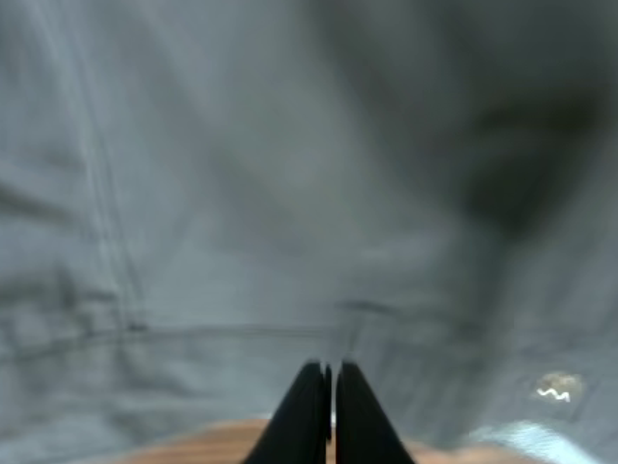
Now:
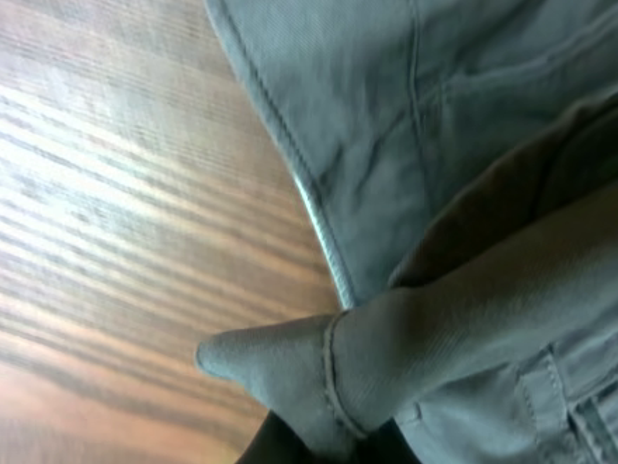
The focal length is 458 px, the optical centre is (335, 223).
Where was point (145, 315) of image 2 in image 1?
out of view
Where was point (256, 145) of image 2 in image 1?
out of view
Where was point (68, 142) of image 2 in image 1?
out of view
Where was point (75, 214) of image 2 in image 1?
out of view
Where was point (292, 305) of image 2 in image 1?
out of view
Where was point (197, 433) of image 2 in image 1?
out of view
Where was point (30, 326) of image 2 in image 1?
out of view
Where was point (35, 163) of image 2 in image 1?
out of view
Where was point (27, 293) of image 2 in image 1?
out of view
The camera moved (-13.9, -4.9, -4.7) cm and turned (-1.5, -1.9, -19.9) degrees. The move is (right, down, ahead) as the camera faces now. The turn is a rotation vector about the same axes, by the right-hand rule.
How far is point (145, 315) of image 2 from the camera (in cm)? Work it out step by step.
Same point in image 1: out of view, so can't triangulate
Estimated depth ≈ 16.9 cm
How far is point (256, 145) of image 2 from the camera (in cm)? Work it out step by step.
Same point in image 1: out of view, so can't triangulate
Estimated depth ≈ 13.7 cm
